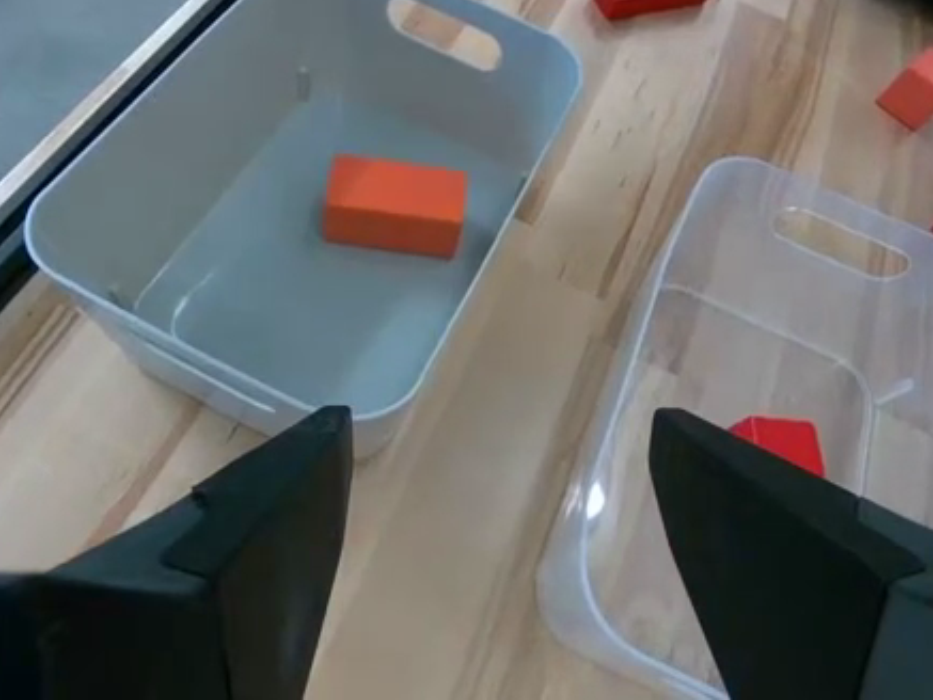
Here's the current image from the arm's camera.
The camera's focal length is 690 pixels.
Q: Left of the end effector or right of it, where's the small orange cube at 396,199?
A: left
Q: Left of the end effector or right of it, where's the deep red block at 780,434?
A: right
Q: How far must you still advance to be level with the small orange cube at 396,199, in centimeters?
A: 20.8
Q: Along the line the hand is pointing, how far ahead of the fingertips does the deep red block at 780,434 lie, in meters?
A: 0.152
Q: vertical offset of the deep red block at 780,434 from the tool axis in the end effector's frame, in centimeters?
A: down: 8.3
